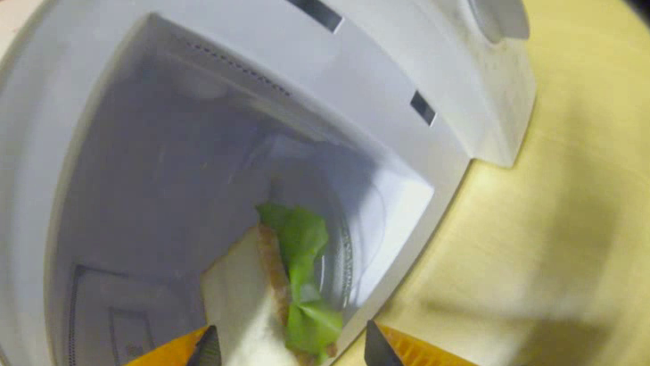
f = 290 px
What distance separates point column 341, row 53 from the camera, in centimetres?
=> Maybe 9.9 cm.
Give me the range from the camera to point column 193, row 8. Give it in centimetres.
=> The depth is 6.6 cm.
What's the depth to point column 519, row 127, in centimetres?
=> Approximately 15.7 cm.
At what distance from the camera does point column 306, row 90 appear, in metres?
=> Approximately 0.101 m.
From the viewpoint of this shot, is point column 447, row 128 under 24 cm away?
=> Yes.
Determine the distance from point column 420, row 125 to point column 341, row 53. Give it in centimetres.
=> About 6.3 cm apart.
